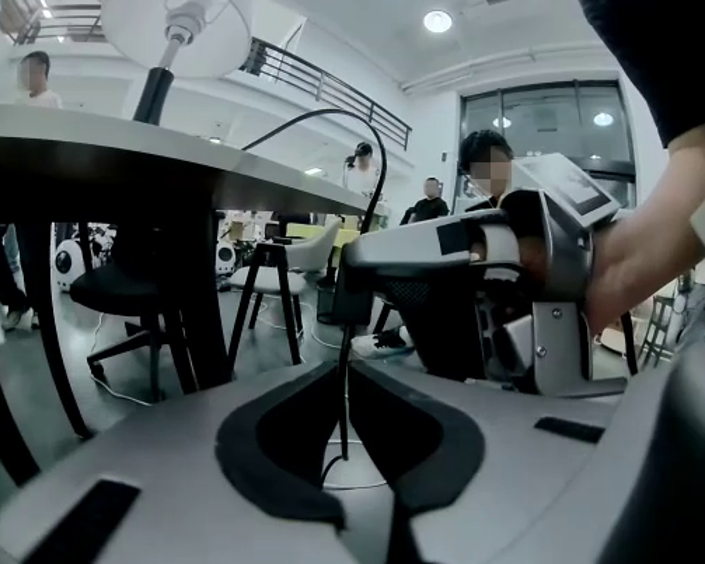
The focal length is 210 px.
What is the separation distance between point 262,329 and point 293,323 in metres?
0.61

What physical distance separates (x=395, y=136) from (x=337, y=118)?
175.7 cm

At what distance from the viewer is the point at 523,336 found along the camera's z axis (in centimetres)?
9.4

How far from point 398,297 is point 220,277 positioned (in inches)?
100.96

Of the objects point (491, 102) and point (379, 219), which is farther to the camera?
point (491, 102)

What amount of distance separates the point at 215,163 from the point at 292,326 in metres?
0.88

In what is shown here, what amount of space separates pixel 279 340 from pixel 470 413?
1376 mm

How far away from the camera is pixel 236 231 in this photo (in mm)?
2844

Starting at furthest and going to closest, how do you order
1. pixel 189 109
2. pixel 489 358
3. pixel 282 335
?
pixel 189 109, pixel 282 335, pixel 489 358

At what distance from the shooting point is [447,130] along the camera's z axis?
364.9 cm

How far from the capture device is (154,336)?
0.71 m

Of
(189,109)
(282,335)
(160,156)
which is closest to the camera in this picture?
(160,156)

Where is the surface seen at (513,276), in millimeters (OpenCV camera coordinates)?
(91, -1, 104)

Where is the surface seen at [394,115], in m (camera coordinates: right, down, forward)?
(0.987, -3.713, 3.870)

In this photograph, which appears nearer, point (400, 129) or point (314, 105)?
point (314, 105)

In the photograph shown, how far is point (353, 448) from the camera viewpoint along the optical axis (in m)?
0.66

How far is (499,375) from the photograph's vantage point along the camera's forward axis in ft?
0.40

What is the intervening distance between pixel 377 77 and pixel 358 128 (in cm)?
165.1

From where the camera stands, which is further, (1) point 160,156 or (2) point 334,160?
(2) point 334,160

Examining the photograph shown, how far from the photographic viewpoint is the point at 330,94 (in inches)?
114.79

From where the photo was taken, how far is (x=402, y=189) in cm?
466.2

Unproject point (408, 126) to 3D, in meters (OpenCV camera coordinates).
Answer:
(1.370, -3.646, 4.156)

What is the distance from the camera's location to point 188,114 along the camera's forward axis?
7.048 feet
